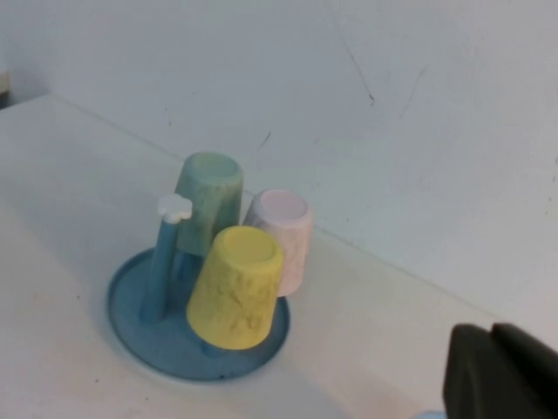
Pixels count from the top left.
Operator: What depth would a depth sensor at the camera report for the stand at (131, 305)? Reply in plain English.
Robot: Looks like 52.3 centimeters.
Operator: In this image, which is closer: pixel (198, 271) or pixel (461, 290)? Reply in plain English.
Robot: Pixel (198, 271) is closer.
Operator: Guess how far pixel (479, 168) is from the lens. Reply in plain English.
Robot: 57.4 centimeters or so.
